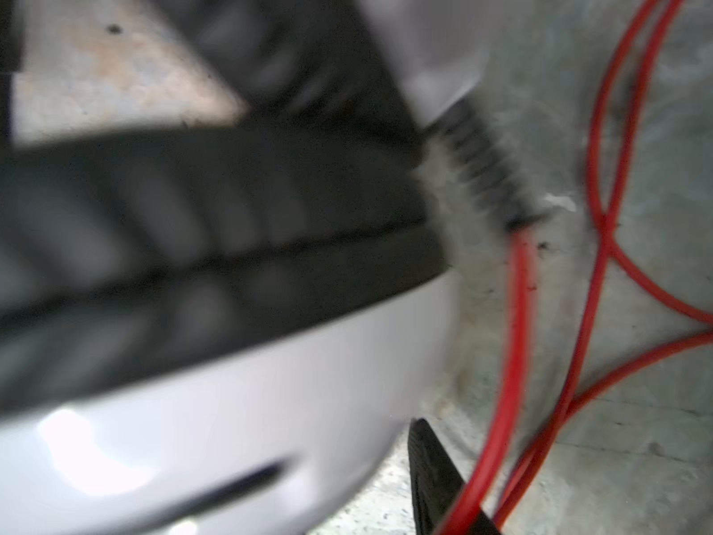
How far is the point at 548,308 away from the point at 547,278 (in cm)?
1.1

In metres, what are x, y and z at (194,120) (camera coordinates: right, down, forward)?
(-0.067, -0.057, 0.124)

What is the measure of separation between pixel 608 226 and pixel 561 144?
32 mm

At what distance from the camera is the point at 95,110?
12.9 centimetres

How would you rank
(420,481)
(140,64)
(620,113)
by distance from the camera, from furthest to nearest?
(140,64) > (620,113) > (420,481)

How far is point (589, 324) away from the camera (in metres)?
0.110

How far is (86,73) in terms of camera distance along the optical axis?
12.8cm

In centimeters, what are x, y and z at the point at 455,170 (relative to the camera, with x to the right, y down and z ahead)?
(3.7, -3.4, 11.2)

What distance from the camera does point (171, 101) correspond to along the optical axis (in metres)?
0.124

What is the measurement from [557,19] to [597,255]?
7.9cm

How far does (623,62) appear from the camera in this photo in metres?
0.102

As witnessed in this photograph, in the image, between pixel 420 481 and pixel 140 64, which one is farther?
pixel 140 64

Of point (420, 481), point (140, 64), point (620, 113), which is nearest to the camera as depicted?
point (420, 481)

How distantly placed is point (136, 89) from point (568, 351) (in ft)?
0.652

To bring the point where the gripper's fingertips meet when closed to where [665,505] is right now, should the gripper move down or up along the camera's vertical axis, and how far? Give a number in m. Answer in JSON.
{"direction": "down", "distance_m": 0.035}

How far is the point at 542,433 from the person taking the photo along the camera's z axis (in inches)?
4.55

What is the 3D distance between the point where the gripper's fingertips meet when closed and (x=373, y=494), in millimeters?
53

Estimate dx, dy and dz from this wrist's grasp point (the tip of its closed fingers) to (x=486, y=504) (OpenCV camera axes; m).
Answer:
(0.052, 0.040, 0.027)

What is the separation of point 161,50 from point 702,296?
0.223m

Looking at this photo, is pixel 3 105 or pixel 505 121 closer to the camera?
pixel 505 121

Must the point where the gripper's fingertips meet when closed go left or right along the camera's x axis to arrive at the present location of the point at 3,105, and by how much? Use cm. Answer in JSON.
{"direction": "left", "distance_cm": 15.6}

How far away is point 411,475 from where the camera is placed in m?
0.079

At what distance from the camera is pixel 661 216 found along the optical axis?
0.104 metres

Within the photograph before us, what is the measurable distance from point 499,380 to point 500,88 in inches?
4.00

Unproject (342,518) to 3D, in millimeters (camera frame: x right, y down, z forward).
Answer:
(-6, 101, 131)

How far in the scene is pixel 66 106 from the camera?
0.131 meters
